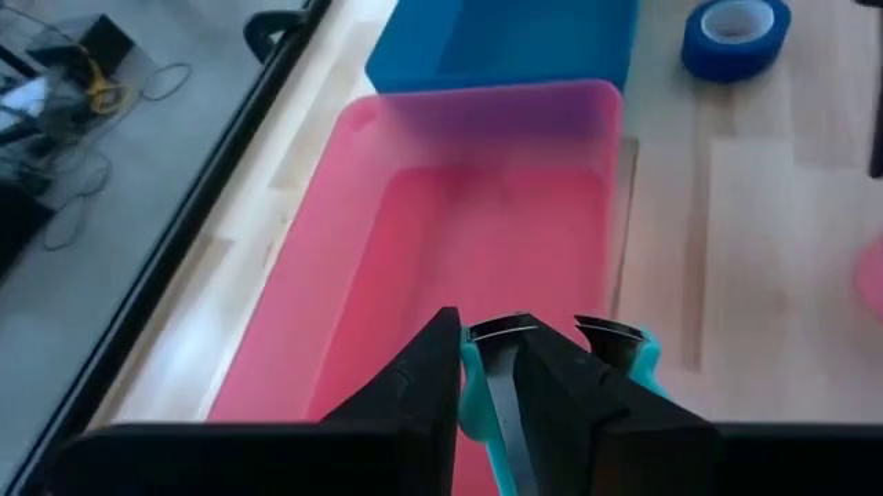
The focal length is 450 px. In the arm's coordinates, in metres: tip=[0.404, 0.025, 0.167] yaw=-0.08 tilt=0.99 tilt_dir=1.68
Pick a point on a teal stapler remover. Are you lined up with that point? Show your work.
Teal stapler remover: pixel (500, 393)
Spot straight below the gripper: (486, 330)
Gap right in the picture ≈ 0.002 m
Gap up in the picture ≈ -0.016 m
Picture right, in the arm's axes = (cos(yaw), sin(yaw)) = (cos(-0.08), sin(-0.08)) = (0.997, -0.080)
Picture up, in the arm's axes = (-sin(yaw), cos(yaw)) = (0.080, 0.997)
Move = gap right * picture right + gap up * picture up = 0.002 * (0.997, -0.080) + (-0.016) * (0.080, 0.997) = (0.001, -0.016) m
Target = tip + move = (0.404, 0.025) + (0.001, -0.016) = (0.405, 0.009) m
Distance to move = sqrt(0.001^2 + (-0.016)^2) = 0.016 m
Lined up (within 0.02 m)? 0.016 < 0.02, so yes
